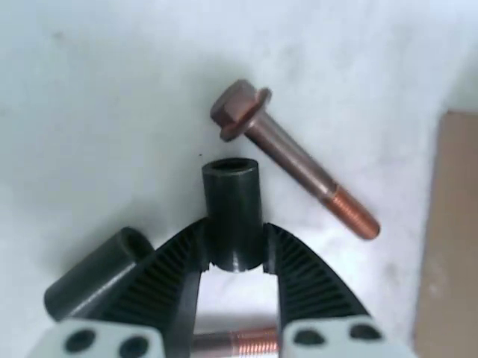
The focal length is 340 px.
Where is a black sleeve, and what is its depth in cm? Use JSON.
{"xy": [232, 212], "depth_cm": 10.8}
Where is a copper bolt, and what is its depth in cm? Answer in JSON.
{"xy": [295, 168], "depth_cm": 11.5}
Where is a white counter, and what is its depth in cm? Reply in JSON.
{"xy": [90, 112], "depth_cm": 10.5}
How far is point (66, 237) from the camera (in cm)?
11.5
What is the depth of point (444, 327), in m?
0.13
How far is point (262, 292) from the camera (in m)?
0.13
